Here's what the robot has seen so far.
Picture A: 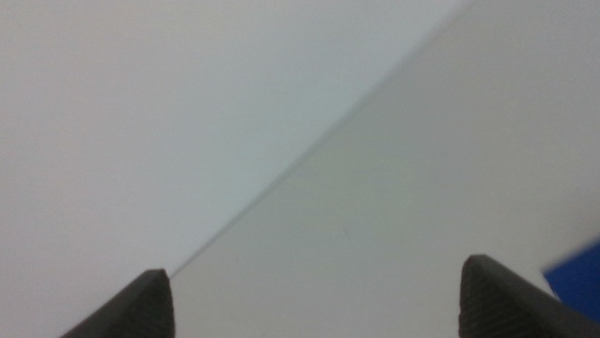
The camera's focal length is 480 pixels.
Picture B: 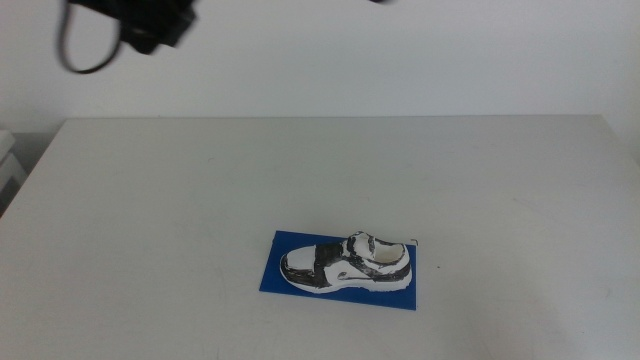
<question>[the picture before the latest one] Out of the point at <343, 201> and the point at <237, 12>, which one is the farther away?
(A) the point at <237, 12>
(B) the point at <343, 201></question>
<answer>B</answer>
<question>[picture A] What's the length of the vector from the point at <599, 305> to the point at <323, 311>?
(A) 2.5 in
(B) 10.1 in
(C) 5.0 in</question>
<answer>B</answer>
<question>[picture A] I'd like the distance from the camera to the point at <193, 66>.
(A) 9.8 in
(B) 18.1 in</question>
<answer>B</answer>
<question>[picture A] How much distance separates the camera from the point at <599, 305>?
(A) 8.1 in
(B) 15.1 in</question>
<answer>B</answer>
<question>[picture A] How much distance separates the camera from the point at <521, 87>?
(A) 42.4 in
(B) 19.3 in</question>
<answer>B</answer>
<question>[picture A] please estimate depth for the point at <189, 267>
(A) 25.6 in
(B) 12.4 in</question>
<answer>A</answer>
